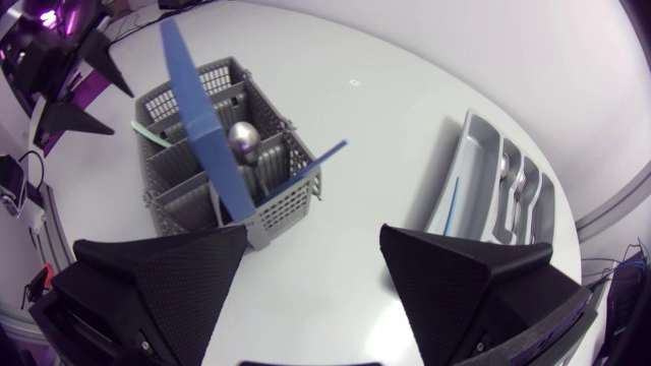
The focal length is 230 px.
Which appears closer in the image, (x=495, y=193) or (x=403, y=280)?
(x=403, y=280)

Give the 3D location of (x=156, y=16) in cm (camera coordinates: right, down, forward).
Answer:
(-73.1, -70.8, 68.4)

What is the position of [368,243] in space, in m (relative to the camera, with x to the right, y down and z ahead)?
(0.067, 0.093, 0.282)

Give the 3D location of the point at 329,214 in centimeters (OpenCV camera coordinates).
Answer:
(1.7, 5.6, 30.0)

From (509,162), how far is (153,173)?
57.5cm

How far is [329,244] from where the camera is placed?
0.914ft

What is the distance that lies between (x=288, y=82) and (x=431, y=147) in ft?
0.98

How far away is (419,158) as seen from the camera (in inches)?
14.20

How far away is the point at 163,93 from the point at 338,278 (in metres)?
0.33

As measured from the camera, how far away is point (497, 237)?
0.28m

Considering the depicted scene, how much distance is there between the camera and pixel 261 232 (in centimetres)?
21.3

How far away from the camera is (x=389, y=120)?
399mm

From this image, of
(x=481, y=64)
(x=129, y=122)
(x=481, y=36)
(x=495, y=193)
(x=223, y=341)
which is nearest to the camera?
(x=223, y=341)

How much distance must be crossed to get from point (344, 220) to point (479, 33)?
1.891 feet

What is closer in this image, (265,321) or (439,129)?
(265,321)

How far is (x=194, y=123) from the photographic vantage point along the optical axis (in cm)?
9.5

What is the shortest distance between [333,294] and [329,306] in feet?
0.05

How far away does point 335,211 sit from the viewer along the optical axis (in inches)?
11.88

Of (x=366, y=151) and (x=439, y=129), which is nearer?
(x=366, y=151)

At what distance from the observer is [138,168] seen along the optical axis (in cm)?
30.7

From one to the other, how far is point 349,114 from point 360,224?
19.8 cm

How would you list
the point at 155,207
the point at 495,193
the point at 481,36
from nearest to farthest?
the point at 155,207, the point at 495,193, the point at 481,36

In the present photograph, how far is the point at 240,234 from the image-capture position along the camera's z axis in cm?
9.9
